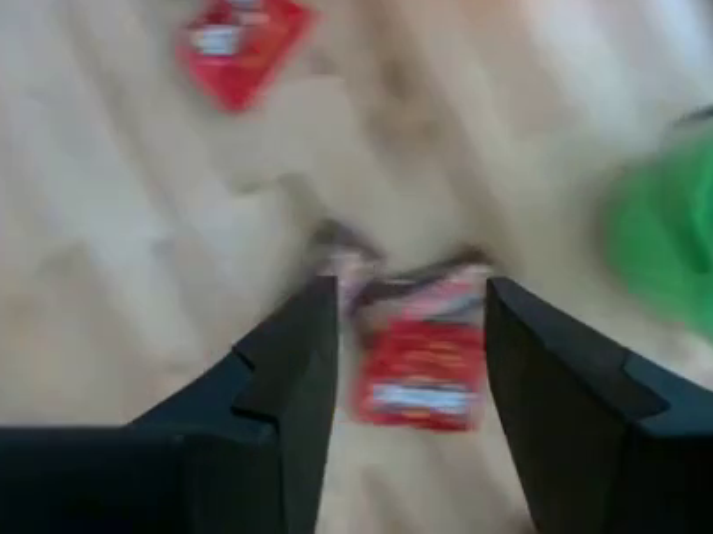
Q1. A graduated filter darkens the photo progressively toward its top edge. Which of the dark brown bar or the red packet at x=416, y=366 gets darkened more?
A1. The dark brown bar.

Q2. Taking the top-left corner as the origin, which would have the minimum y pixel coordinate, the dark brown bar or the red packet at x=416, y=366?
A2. The dark brown bar.

